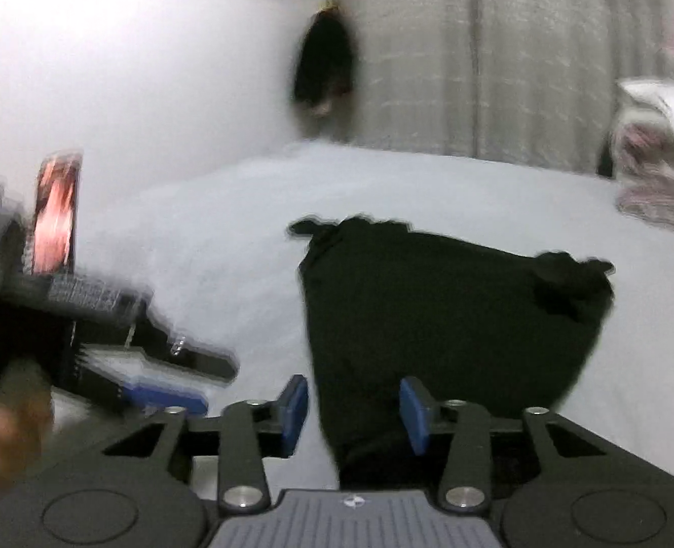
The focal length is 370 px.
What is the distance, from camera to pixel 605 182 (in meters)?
1.100

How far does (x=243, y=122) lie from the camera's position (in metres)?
2.321

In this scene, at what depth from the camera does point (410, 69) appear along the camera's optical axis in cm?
235.5

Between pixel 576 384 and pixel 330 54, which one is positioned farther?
pixel 330 54

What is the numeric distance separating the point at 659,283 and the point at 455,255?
0.314 m

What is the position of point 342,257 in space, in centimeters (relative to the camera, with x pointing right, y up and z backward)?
(0.7, 2.1, -47.3)

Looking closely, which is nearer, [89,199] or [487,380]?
[487,380]

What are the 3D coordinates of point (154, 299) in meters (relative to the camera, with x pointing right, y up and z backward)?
(-0.211, -0.027, -0.399)

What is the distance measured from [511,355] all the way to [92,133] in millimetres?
2003

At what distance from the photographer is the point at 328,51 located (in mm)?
2403

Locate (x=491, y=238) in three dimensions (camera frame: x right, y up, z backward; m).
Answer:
(0.237, 0.057, -0.543)

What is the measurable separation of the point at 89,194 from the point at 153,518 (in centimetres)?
202.1

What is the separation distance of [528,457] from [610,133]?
2533 mm

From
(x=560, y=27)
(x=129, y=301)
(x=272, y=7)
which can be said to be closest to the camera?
(x=129, y=301)

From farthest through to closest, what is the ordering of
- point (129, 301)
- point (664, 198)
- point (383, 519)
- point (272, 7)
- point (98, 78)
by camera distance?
1. point (272, 7)
2. point (98, 78)
3. point (664, 198)
4. point (129, 301)
5. point (383, 519)

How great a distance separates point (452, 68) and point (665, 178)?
1.940 m

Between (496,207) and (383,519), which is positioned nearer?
(383,519)

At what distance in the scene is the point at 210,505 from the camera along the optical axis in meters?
0.054

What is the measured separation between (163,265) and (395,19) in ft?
8.612

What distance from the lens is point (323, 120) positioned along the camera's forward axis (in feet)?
9.324

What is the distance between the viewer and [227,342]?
32.0cm

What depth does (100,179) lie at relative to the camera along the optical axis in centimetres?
161.6

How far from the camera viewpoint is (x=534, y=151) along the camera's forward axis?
2.105m
